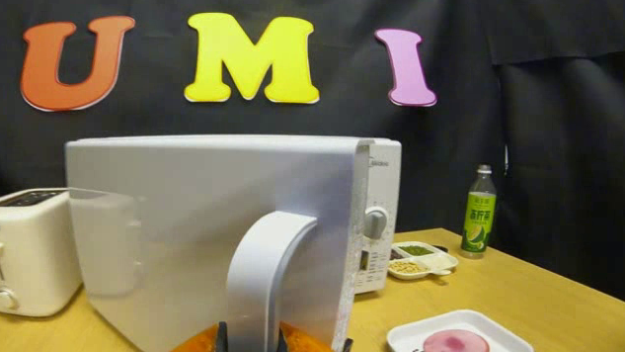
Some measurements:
Report the depth value at the cream toaster at pixel (x=20, y=250). Use mm. Format: JSON

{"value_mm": 230}

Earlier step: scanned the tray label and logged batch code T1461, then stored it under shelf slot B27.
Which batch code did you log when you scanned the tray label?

T1461

what is distance of the point at (x=318, y=45) to the camera
Use mm. Format: JSON

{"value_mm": 809}

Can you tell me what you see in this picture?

A silver-white microwave with its door handle facing the camera stands on a wooden table, with a cream toaster, a bottle and some food trays around it and colourful letters on a black backdrop.

Tell me the distance from the camera to the green bottle at pixel (x=479, y=210). Use mm. Format: JSON

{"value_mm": 560}

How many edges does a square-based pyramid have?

Eight edges

Check the photo: how much farther is the point at (x=126, y=68) than the point at (x=124, y=174) (mm)? Format: JSON

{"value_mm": 448}

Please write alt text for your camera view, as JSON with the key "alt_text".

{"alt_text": "A microwave on a wooden tabletop beside a toaster, trays of food and a bottle, in front of a black backdrop with large colourful letters."}

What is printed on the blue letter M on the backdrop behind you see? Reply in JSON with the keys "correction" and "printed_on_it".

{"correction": "The letter M is yellow, not blue.", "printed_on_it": null}

